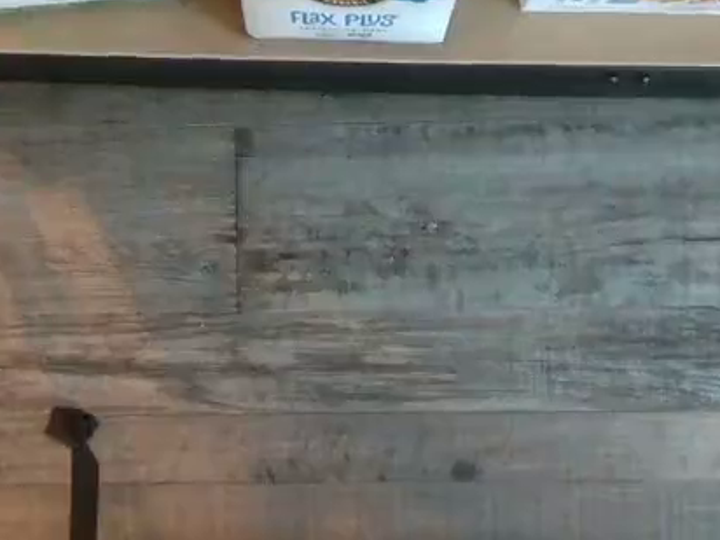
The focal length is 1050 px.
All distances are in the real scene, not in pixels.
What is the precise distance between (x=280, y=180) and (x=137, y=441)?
0.207 metres

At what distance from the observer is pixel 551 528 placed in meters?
0.718

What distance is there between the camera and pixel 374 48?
0.669 m

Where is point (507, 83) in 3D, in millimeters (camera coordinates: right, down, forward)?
(99, -125, 718)

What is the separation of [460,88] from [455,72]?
0.125ft

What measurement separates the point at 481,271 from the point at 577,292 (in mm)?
68

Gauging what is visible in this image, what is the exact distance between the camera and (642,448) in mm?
726

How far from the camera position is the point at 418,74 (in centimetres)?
70.4

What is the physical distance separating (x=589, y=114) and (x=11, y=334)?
17.03 inches

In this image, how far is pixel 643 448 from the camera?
726 mm

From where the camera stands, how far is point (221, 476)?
717mm

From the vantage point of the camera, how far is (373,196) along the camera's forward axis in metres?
0.741

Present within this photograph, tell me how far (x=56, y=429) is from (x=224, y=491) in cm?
12.4

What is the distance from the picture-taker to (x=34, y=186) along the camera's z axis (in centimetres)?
73.6

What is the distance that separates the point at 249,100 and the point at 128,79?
0.084 meters

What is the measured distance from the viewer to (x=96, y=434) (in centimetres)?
71.8

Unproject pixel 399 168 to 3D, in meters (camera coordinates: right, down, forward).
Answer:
(0.028, -0.071, 0.744)

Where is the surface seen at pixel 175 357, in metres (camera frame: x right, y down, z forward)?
(-0.128, 0.061, 0.724)
